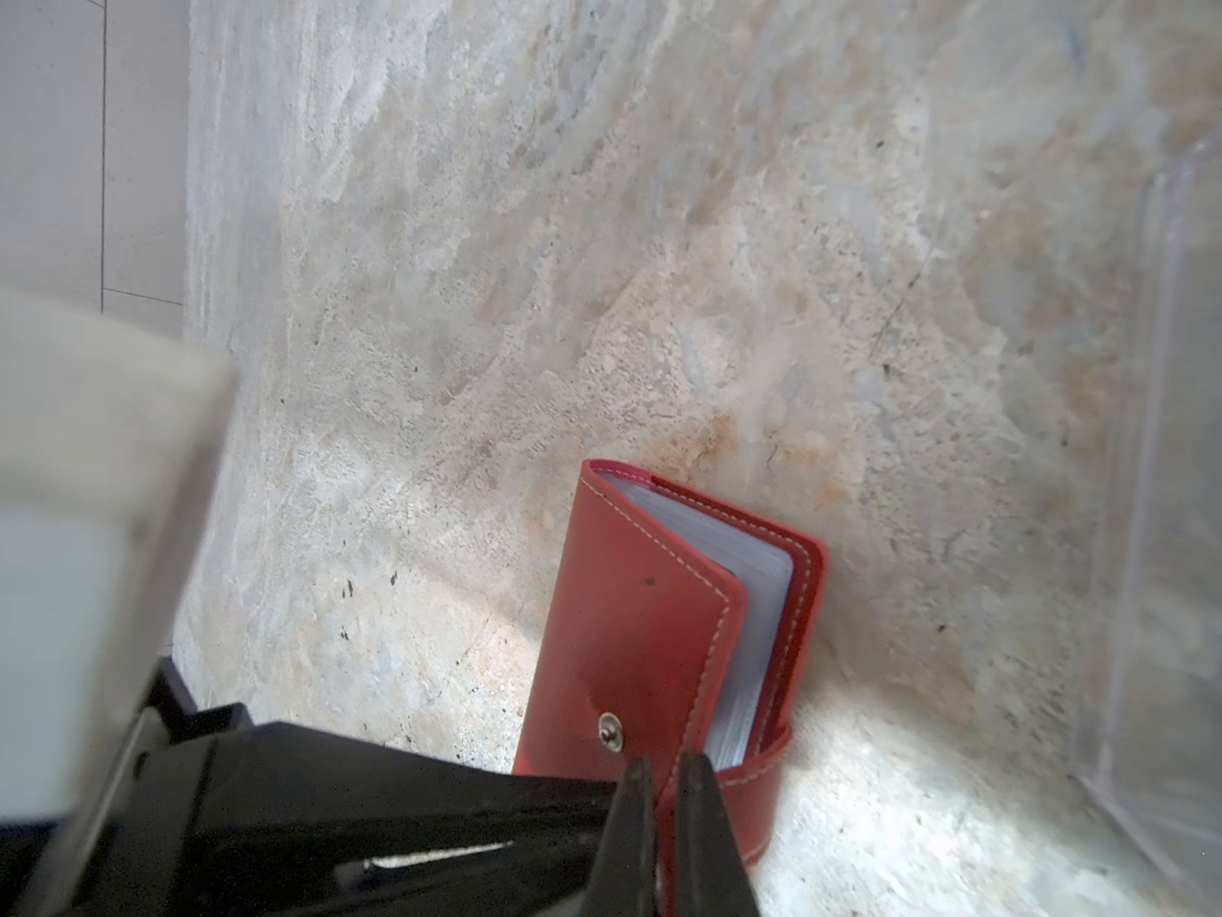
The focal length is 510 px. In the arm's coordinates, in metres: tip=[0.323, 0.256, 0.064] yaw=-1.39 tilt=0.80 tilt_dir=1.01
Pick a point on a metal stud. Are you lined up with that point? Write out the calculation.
Metal stud: at (611, 728)
Spot straight below the gripper: (740, 734)
Gap right in the picture ~ -0.031 m
Gap up in the picture ~ -0.003 m
Picture right, in the arm's axes = (cos(yaw), sin(yaw)) = (cos(-1.39), sin(-1.39)) = (0.180, -0.984)
Picture up, in the arm's axes = (-sin(yaw), cos(yaw)) = (0.984, 0.180)
Move = gap right * picture right + gap up * picture up = -0.031 * (0.180, -0.984) + (-0.003) * (0.984, 0.180) = (-0.009, 0.030) m
New position = tip + move = (0.323, 0.256) + (-0.009, 0.030) = (0.314, 0.286) m
Length of the move = sqrt((-0.009)**2 + 0.030**2) = 0.031 m
Lined up (within 0.02 m)? 0.031 >= 0.02, so no
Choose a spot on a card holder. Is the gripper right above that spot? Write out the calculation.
Card holder: at (635, 627)
Spot straight below the gripper: (740, 734)
Gap right in the picture ~ -0.025 m
Gap up in the picture ~ 0.021 m
Picture right, in the arm's axes = (cos(yaw), sin(yaw)) = (cos(-1.39), sin(-1.39)) = (0.180, -0.984)
Picture up, in the arm's axes = (-sin(yaw), cos(yaw)) = (0.984, 0.180)
Move = gap right * picture right + gap up * picture up = -0.025 * (0.180, -0.984) + 0.021 * (0.984, 0.180) = (0.016, 0.028) m
New position = tip + move = (0.323, 0.256) + (0.016, 0.028) = (0.339, 0.284) m
Length of the move = sqrt(0.016**2 + 0.028**2) = 0.032 m
Lined up (within 0.02 m)? 0.032 >= 0.02, so no
